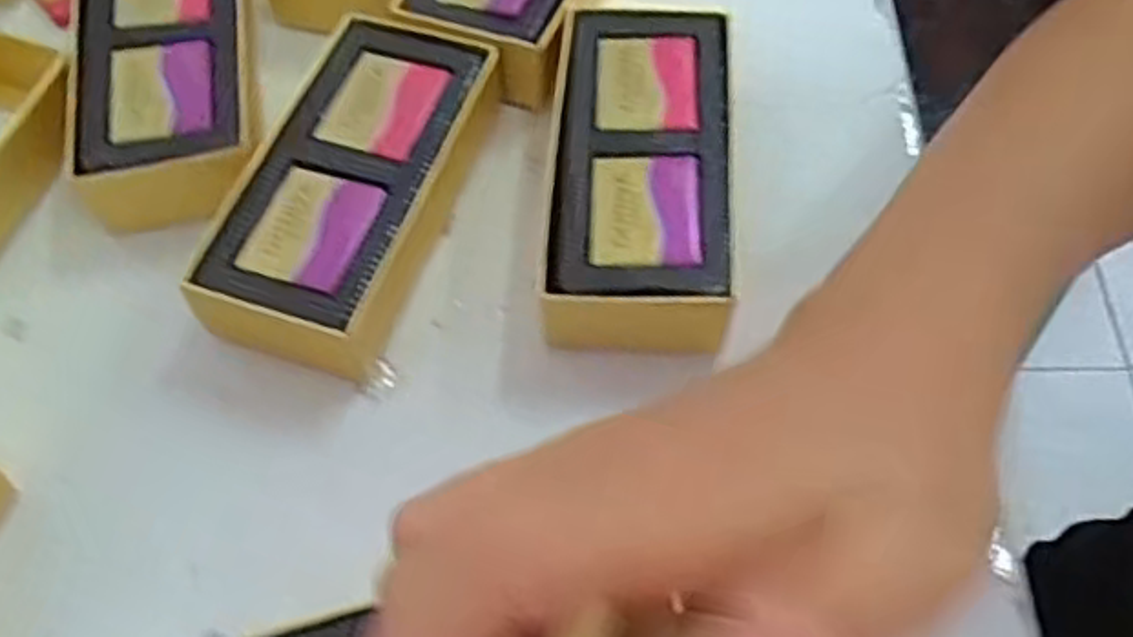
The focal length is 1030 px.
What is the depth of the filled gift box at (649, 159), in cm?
32.7
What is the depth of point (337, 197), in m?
0.31
